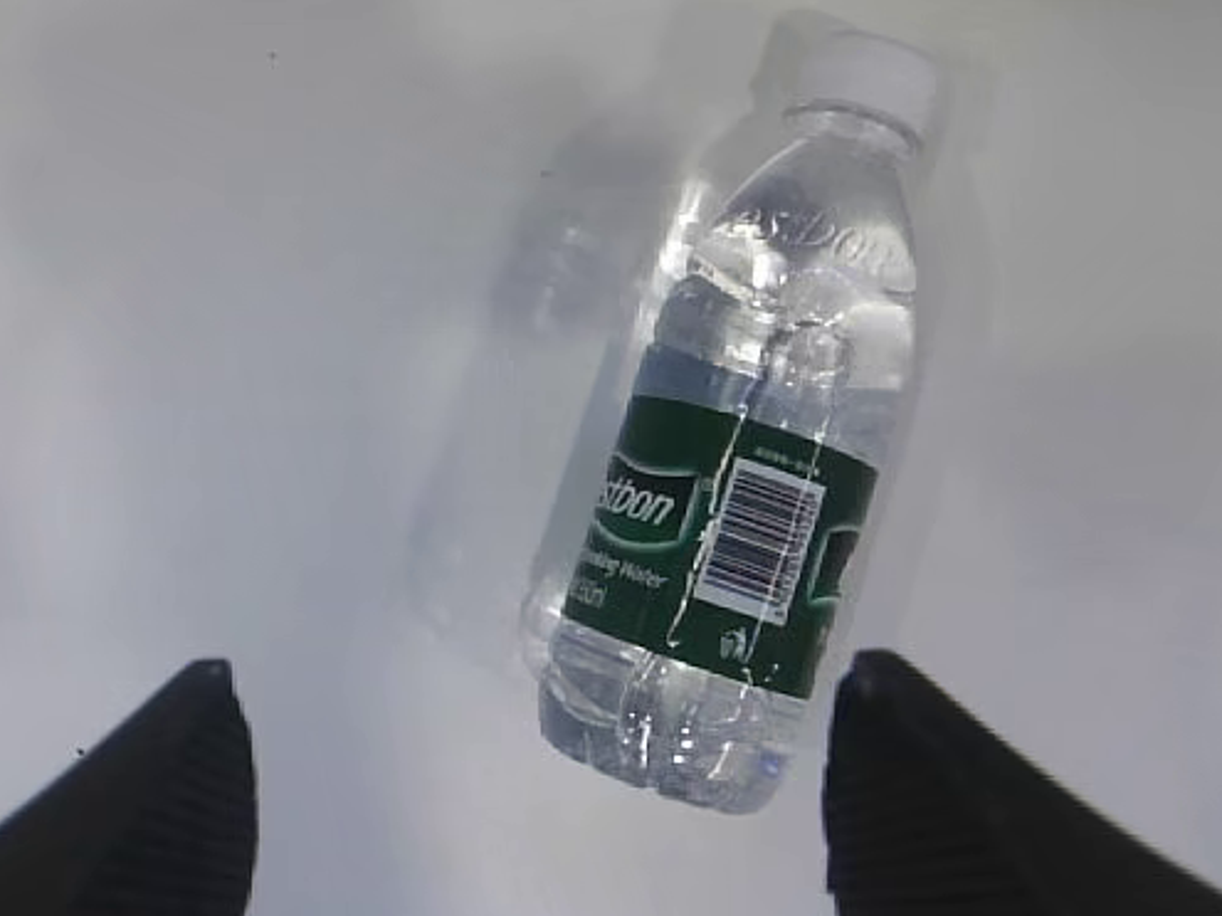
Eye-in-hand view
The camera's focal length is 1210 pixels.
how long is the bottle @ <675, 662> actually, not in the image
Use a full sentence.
Based on the photo, the length of the bottle @ <675, 662> is estimated at 0.176 m.
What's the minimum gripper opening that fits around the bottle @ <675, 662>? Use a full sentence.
The physical width of the bottle @ <675, 662> comes out to 0.058 m.
